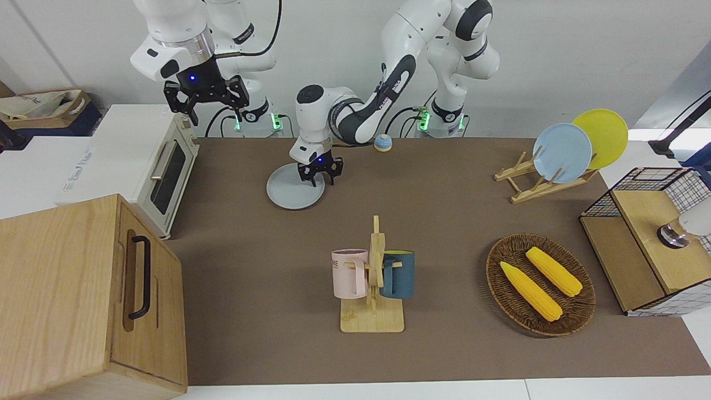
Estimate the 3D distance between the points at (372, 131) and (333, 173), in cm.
26.4
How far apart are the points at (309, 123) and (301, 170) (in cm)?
21.1
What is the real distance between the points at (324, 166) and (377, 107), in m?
0.28
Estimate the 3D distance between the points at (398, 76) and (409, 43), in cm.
8.2
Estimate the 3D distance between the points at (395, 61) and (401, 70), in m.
0.03
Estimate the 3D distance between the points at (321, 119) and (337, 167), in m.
0.23
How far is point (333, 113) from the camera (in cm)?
88.7
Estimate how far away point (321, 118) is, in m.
0.87
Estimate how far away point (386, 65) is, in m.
0.83
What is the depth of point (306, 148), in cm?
93.3
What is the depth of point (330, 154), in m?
1.00
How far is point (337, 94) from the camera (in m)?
0.88
